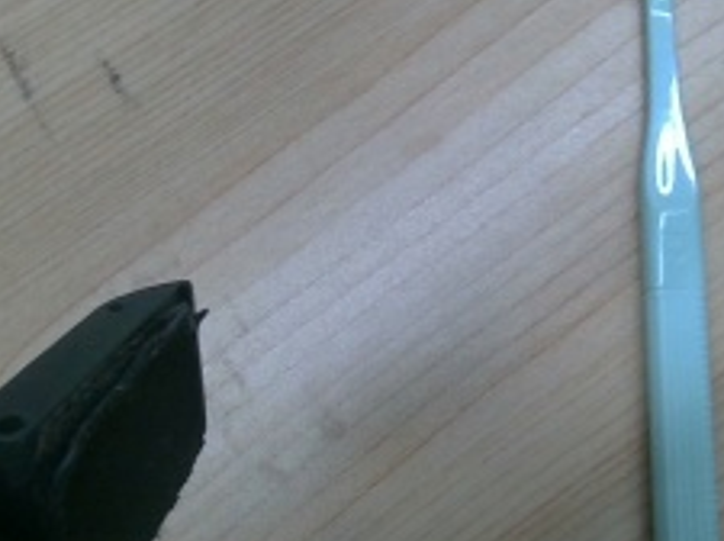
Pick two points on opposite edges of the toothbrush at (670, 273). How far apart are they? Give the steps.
True size ≈ 1.2 cm
Edges: (644, 275), (702, 272)
Size in the image = √((702 − 644)² + (275 − 272)²) = 58 px
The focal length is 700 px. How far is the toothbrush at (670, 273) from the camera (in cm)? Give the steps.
Distance from the camera = focal length × true size / size in the image = 700 × 1.2 / 58 = 14.5 cm
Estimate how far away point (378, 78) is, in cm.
16.9
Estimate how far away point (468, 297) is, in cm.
15.9
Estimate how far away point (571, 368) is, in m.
0.154
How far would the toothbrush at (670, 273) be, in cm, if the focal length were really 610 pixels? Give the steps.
Distance from the camera = focal length × true size / size in the image = 610 × 1.2 / 58 = 12.6 cm
